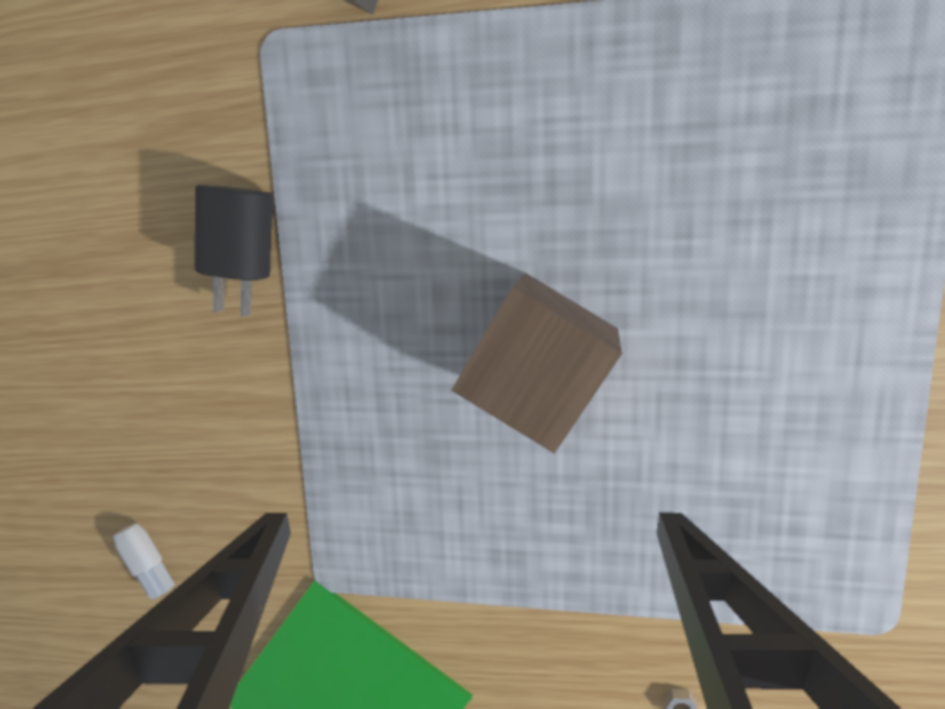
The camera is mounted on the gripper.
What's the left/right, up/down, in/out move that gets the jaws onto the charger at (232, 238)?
left: 10.1 cm, up: 0.7 cm, forward: 15.8 cm
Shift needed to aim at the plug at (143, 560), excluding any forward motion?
left: 16.9 cm, down: 15.6 cm
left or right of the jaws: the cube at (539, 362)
right
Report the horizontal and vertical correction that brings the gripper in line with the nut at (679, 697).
right: 9.2 cm, down: 18.9 cm
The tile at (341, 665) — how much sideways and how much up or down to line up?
left: 6.9 cm, down: 20.5 cm
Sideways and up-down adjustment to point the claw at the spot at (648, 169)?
right: 6.4 cm, up: 3.4 cm
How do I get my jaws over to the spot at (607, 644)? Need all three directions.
right: 6.0 cm, down: 17.4 cm, forward: 11.5 cm
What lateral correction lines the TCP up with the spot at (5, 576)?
left: 26.4 cm
